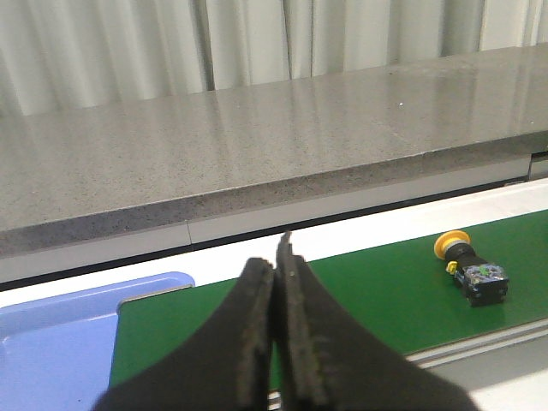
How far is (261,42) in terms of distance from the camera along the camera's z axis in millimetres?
1147

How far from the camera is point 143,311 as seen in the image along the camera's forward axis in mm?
436

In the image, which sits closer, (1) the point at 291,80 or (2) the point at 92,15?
(2) the point at 92,15

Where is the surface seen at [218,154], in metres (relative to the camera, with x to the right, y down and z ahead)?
(-0.098, -0.056, 0.734)

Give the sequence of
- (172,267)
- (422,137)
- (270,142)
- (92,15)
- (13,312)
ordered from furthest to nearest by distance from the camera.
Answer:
(92,15) > (270,142) > (422,137) > (172,267) > (13,312)

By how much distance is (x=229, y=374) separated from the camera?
0.211ft

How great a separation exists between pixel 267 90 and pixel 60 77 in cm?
52.9

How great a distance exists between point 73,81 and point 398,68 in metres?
0.872

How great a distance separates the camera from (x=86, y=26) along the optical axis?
1.036 m

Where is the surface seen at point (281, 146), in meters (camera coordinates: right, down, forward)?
(0.012, -0.070, 0.736)

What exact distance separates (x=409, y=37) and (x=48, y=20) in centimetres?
98.3

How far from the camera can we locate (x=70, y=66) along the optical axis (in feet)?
3.504

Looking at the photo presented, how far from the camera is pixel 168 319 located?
0.422 m

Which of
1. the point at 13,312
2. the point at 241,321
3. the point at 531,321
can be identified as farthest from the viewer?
the point at 13,312

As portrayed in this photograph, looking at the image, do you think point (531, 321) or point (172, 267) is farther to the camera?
point (172, 267)

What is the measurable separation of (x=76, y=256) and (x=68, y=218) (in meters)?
0.066

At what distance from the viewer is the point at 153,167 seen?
0.710 m

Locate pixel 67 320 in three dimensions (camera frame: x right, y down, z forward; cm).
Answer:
(-25.4, 16.4, 51.9)

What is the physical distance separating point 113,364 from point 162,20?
3.025 feet

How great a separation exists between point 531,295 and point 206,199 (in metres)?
0.408

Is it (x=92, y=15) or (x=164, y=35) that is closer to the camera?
(x=92, y=15)

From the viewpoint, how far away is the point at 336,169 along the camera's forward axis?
2.073ft

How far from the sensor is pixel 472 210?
65.9cm
